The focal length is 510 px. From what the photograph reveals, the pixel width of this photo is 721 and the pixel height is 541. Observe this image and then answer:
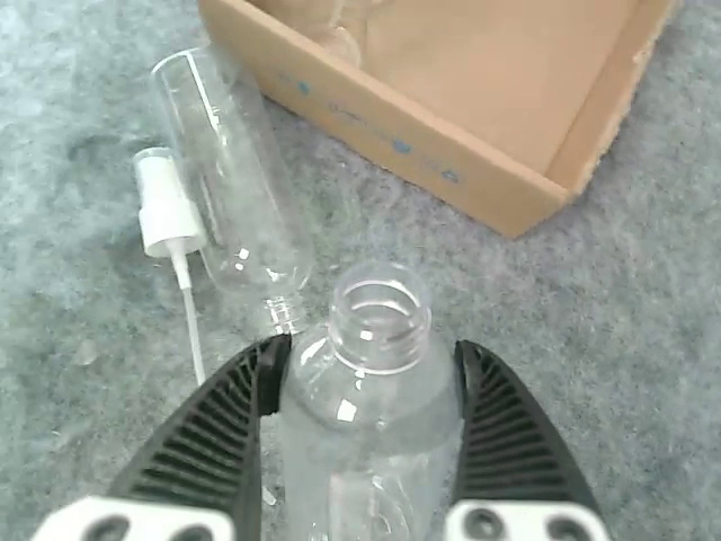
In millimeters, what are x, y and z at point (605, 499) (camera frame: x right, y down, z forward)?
(97, 95, 211)

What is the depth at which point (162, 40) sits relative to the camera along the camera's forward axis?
259mm

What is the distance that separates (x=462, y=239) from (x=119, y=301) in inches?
6.11

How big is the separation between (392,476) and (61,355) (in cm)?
16.1

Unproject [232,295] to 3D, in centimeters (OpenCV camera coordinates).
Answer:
(-6.1, 1.1, 22.5)

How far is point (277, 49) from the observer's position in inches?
7.52

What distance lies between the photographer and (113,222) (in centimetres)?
23.1

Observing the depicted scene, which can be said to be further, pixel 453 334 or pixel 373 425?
pixel 453 334

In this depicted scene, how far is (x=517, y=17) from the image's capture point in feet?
0.93

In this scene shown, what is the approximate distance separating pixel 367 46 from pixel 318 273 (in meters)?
0.12

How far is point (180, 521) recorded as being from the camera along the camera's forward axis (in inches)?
2.91

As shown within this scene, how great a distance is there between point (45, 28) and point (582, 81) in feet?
0.90

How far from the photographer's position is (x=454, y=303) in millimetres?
228

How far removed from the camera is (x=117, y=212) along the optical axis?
232mm

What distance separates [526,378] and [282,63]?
0.17 m

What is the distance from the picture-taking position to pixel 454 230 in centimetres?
23.9

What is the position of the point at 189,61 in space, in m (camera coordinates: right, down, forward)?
(-0.075, -0.088, 0.213)

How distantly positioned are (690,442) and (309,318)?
17.3cm

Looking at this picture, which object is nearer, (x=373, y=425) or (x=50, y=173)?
(x=373, y=425)

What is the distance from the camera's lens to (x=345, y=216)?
239 mm
